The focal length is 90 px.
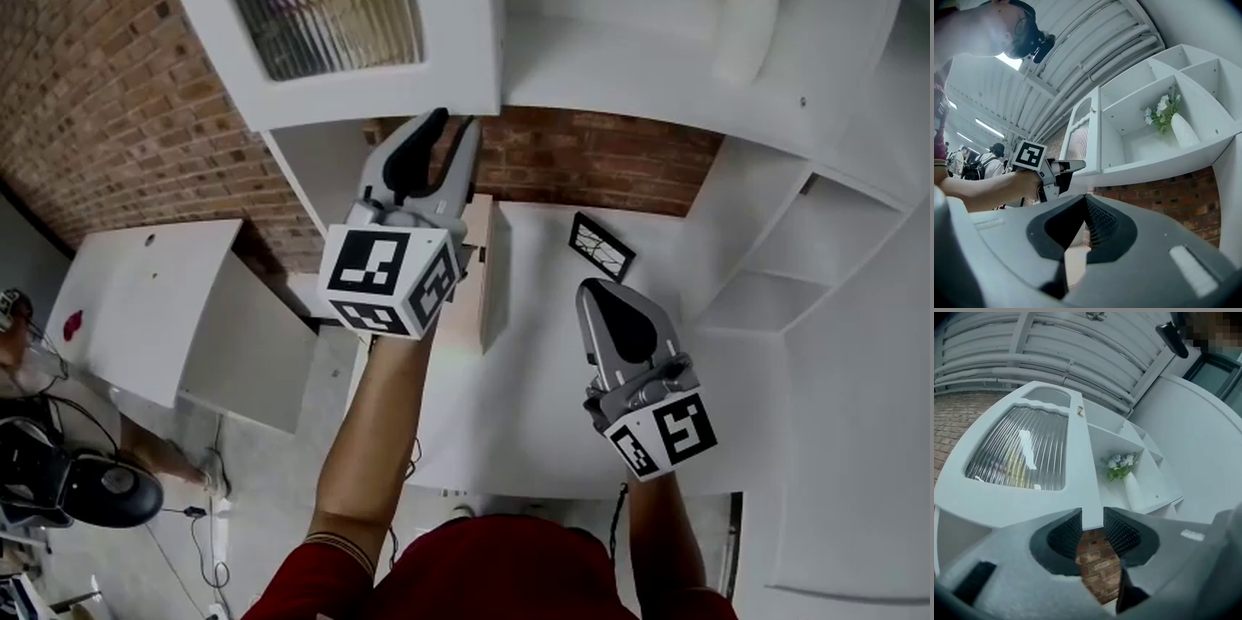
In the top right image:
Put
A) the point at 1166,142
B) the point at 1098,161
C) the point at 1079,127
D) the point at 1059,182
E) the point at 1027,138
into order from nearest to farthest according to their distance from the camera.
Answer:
the point at 1059,182 → the point at 1098,161 → the point at 1166,142 → the point at 1079,127 → the point at 1027,138

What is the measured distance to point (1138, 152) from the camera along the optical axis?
0.48 meters

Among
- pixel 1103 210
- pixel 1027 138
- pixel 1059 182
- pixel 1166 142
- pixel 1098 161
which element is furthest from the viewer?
pixel 1027 138

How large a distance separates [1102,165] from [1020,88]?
2357 mm

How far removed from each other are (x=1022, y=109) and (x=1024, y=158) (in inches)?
103.07

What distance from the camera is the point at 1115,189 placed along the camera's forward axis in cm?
54.3

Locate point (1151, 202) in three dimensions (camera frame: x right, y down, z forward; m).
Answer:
(0.317, 0.246, 0.372)

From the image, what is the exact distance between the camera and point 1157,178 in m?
0.37

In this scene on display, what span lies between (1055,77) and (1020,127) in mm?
2122

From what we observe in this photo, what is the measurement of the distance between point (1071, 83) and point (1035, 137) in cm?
195.0

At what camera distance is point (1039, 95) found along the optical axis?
1604 mm

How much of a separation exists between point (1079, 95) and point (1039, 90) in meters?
0.81

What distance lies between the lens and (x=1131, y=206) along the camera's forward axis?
0.08m

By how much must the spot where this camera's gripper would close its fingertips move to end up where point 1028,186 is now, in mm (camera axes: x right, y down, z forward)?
(-122, 23, 67)

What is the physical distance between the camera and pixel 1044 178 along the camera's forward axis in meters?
0.18

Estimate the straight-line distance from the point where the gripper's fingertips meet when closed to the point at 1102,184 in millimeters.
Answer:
411

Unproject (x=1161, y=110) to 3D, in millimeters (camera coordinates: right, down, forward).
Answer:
(310, -178, 298)

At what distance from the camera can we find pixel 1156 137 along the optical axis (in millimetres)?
427

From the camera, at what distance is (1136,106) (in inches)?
15.37

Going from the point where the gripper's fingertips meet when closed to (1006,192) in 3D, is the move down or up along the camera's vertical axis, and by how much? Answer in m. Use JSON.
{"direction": "down", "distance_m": 0.031}

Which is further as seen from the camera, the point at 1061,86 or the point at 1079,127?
the point at 1061,86

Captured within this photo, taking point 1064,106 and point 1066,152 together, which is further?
point 1064,106

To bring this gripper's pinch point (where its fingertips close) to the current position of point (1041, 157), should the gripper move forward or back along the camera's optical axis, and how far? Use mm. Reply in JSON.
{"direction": "forward", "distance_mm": 81}

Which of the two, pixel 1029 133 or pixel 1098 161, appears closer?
pixel 1098 161

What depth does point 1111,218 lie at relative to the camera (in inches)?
2.59

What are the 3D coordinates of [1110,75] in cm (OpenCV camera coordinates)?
(29.6, -104.3, 96.3)

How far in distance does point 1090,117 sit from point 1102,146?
204mm
